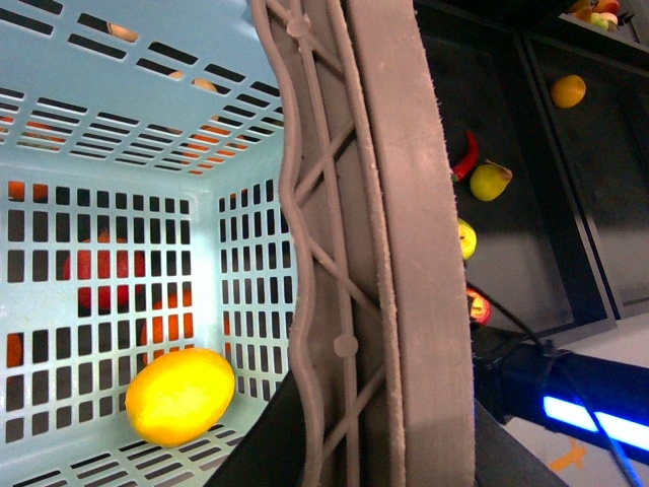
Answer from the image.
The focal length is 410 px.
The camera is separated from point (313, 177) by 7.5 centimeters.
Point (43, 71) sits 18.9 centimeters from the camera.
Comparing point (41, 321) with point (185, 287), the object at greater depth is point (185, 287).
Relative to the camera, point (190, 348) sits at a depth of 31.2 centimeters.
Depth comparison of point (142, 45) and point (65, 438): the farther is point (65, 438).
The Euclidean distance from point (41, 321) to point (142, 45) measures 20.6 centimeters.
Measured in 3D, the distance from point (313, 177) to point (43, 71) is 18.6 centimeters.
